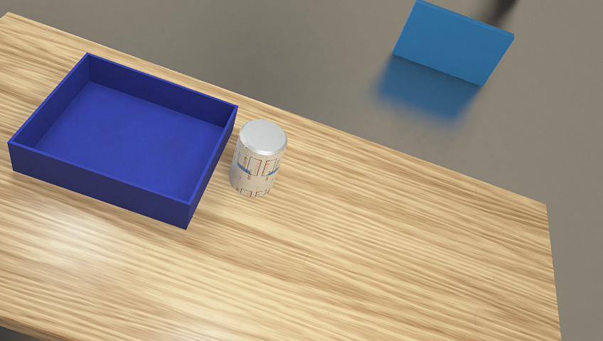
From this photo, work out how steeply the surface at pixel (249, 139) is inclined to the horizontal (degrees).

1 degree.

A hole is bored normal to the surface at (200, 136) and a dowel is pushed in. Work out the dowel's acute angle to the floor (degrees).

90 degrees.

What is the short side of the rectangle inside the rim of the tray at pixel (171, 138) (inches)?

9 in.

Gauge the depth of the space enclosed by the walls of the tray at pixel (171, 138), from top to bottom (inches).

2 in.

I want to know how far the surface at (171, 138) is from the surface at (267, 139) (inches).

7 in.

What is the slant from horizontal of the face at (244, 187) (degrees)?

90 degrees.

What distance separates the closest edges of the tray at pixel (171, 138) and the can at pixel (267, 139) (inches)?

1 in.

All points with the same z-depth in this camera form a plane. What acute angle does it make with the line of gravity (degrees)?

47 degrees.

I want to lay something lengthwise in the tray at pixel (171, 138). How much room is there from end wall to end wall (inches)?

10 in.

